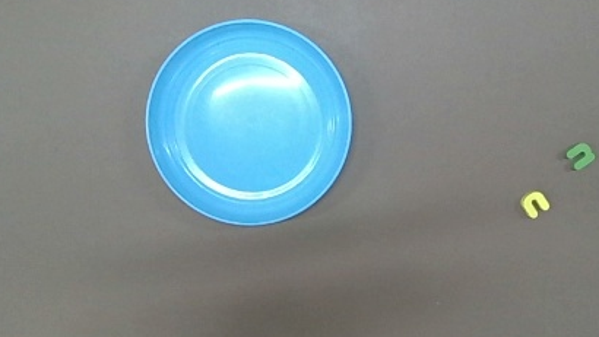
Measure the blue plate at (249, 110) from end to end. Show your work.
Physical size ≈ 19.6 cm
Edges: (146, 123), (351, 123)
Size in pixels = 351 − 146 = 205 px
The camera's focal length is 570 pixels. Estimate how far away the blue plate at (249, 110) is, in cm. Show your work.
Depth = focal length × physical size ÷ size in pixels = 570 × 19.6 ÷ 205 = 54.5 cm
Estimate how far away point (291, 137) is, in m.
0.56
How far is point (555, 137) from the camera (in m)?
0.58
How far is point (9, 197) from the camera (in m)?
0.57
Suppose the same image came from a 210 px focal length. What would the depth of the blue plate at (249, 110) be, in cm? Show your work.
Depth = focal length × physical size ÷ size in pixels = 210 × 19.6 ÷ 205 = 20.1 cm
